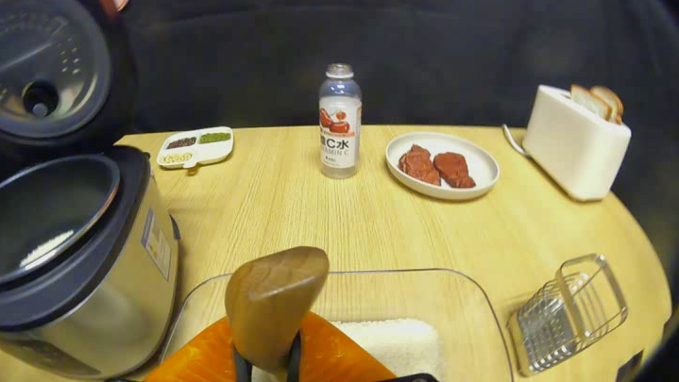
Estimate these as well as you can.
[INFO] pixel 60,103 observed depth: 18 cm
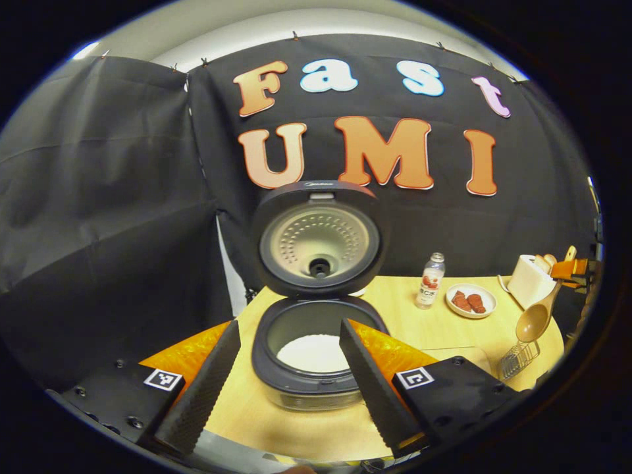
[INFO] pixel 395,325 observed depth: 51 cm
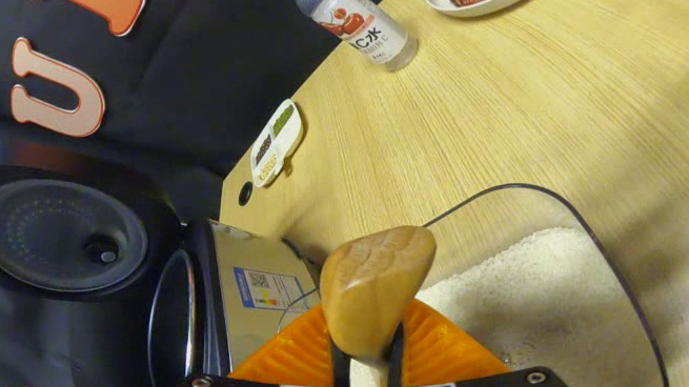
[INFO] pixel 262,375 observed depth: 9 cm
